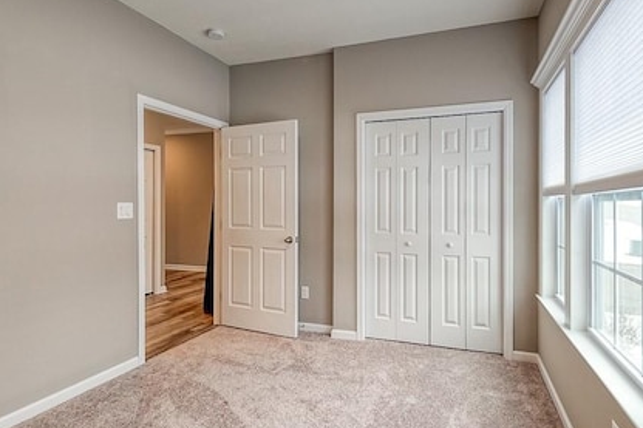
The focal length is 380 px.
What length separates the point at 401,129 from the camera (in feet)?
10.9

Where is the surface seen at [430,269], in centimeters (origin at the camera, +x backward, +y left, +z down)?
(-324, -95, 48)

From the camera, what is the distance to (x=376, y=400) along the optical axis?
234 cm

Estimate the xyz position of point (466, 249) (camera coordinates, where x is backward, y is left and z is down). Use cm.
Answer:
(-312, -121, 29)

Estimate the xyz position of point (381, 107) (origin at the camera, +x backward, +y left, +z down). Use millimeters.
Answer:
(-3371, -541, -961)

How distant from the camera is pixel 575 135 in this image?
2008mm

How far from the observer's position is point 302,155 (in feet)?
12.3

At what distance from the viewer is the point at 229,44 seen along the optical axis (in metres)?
3.46

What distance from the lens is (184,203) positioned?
6.91m

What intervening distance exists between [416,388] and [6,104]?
2.96m

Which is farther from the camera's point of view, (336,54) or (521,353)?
(336,54)

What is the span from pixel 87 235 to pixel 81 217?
133 millimetres

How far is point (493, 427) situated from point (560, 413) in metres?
0.41

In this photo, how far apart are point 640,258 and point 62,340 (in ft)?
10.2

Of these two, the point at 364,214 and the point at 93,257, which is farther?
the point at 364,214

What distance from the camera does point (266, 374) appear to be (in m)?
2.75

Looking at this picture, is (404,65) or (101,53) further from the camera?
(404,65)

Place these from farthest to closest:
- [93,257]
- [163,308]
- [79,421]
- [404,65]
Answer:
[163,308], [404,65], [93,257], [79,421]

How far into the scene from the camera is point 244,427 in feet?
6.84

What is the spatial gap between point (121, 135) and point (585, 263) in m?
3.10

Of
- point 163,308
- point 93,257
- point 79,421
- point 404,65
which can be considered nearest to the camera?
point 79,421

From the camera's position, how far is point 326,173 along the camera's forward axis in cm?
366

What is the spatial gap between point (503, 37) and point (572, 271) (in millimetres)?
1990
